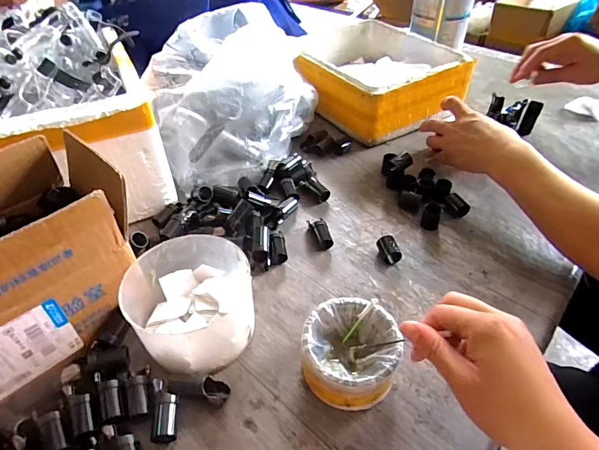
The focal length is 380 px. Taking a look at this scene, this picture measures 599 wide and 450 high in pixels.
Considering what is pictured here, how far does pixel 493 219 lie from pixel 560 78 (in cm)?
24.0

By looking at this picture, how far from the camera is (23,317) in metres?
0.302

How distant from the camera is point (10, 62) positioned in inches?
18.94

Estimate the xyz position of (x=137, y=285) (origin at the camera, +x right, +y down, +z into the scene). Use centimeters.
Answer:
(-15.6, 5.9, 36.6)

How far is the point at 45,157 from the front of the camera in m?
0.372

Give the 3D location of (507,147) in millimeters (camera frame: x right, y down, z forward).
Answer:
(255, -96, 469)

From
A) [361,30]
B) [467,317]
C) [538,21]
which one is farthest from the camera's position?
[538,21]

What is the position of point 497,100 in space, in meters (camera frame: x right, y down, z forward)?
(0.344, -0.216, 0.661)

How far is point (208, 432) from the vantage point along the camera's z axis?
32.3cm

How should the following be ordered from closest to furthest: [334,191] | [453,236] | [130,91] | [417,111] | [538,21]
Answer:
[130,91] < [453,236] < [334,191] < [417,111] < [538,21]

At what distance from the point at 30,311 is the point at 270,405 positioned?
212 mm

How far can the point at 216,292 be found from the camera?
1.276ft

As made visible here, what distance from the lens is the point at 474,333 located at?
0.261m

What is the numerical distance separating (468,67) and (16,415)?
29.28 inches

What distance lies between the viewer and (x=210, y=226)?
480 mm

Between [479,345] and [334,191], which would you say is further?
[334,191]

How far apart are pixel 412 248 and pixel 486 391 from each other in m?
0.237

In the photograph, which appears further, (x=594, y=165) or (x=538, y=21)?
(x=538, y=21)

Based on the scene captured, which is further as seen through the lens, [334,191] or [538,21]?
[538,21]

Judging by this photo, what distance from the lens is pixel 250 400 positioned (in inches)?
13.44

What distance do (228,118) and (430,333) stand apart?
376 mm

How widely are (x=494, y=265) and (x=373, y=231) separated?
0.480 feet

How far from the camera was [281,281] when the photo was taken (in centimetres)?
44.0
